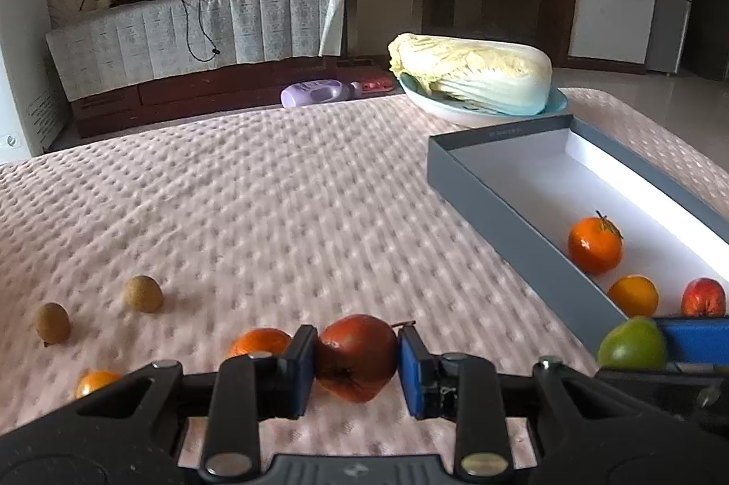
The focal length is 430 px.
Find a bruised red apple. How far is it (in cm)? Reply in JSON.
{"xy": [357, 364], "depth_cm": 13.4}
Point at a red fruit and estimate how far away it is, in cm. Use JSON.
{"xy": [702, 297], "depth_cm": 20.6}
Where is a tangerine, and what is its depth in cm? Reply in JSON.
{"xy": [595, 245], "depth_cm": 25.0}
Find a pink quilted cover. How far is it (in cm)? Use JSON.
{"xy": [243, 196], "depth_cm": 34.8}
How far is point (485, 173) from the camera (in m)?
0.368
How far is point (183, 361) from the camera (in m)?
0.218
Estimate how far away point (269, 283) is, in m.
0.267
